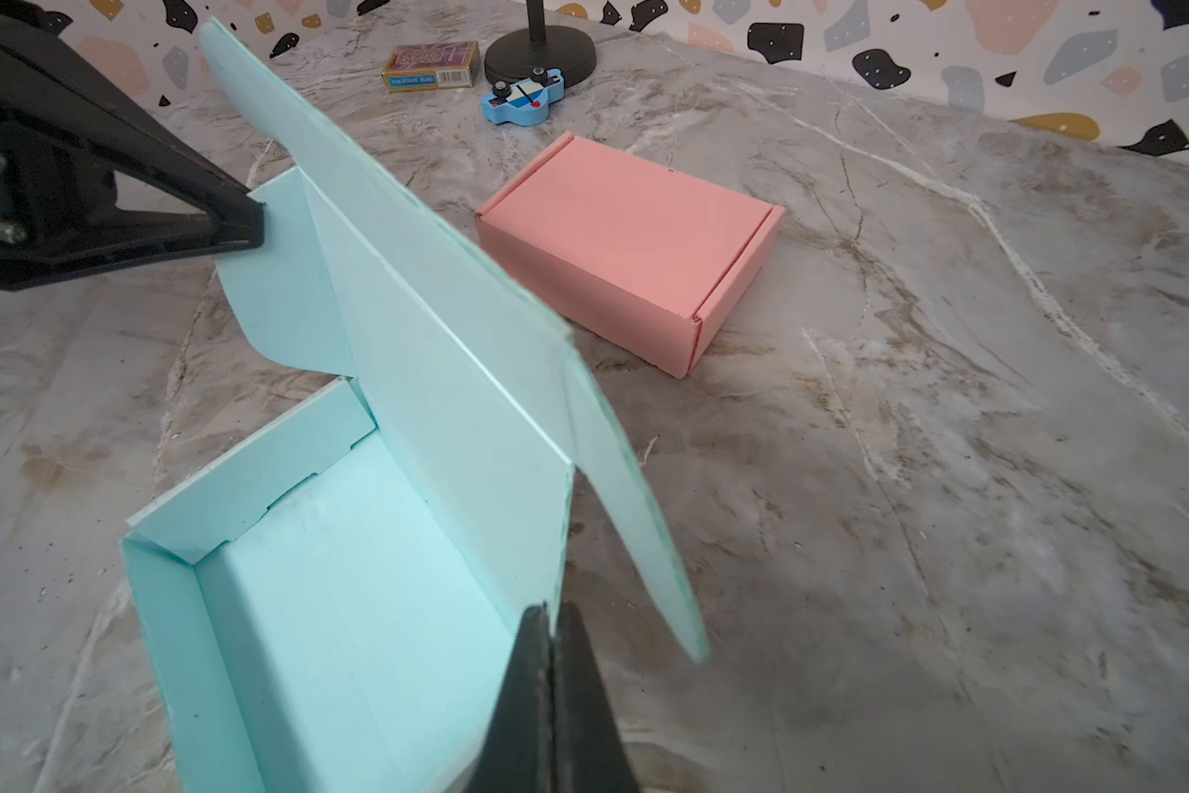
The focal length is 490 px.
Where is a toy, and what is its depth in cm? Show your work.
Pixel: (520, 101)
Endpoints: (483, 115), (563, 86)
Span in pixels = √((563 − 483)² + (115 − 86)²) = 85 px
Real span ≈ 7.8 cm
Distance = focal length × real span ÷ span in pixels = 490 × 7.8 ÷ 85 = 45.0 cm
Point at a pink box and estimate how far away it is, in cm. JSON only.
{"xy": [636, 246], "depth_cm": 27.0}
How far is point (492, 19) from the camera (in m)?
0.59
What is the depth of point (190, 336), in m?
0.32
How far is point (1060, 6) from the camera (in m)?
0.36
